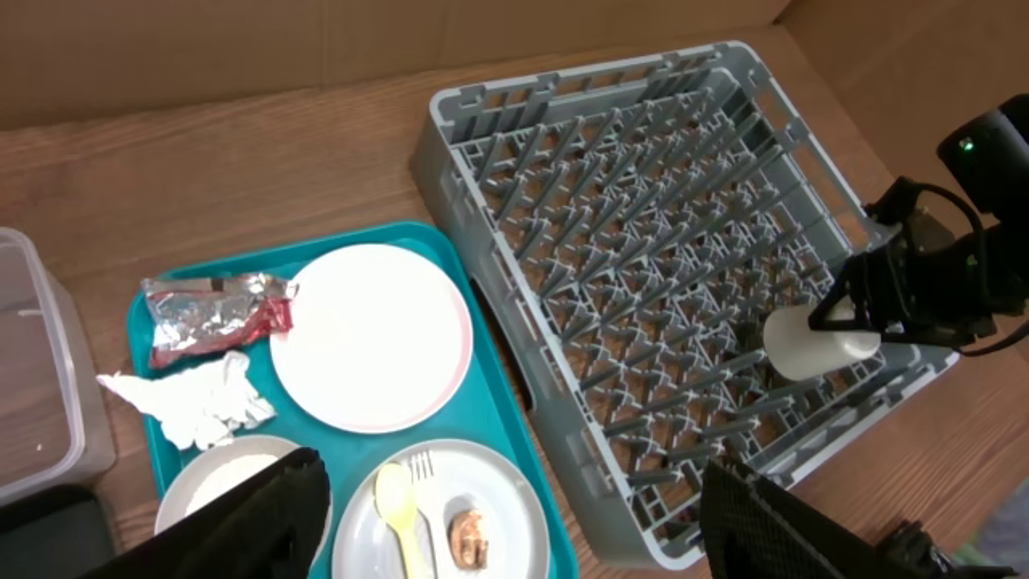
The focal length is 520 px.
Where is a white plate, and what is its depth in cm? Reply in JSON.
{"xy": [373, 353], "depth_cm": 50.4}
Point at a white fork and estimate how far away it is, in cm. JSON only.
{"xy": [423, 468], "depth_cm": 47.3}
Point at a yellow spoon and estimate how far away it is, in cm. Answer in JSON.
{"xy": [394, 489], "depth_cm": 45.4}
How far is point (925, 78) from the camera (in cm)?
80.2
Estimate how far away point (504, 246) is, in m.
0.482
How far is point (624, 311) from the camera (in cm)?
58.7
